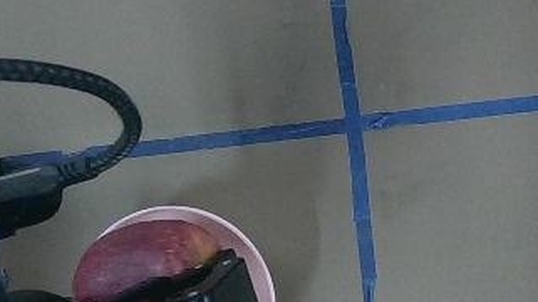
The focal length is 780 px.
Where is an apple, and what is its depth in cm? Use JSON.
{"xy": [136, 254], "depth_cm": 40.8}
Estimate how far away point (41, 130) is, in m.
0.502
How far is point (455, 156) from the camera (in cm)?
49.8
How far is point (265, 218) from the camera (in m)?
0.503
